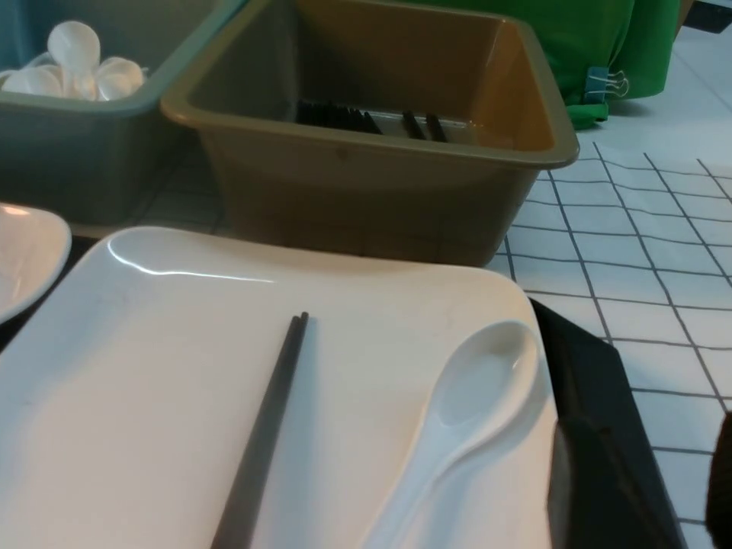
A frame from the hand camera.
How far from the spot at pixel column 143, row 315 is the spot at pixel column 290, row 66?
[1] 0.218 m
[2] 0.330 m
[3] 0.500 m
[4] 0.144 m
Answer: [2]
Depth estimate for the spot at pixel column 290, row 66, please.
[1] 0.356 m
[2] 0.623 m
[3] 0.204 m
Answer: [2]
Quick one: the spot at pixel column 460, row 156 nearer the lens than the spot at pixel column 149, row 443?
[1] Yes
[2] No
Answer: [2]
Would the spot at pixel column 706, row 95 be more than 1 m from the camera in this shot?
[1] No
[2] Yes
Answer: [1]
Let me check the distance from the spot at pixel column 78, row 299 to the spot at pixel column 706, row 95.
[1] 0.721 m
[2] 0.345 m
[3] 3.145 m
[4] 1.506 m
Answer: [1]
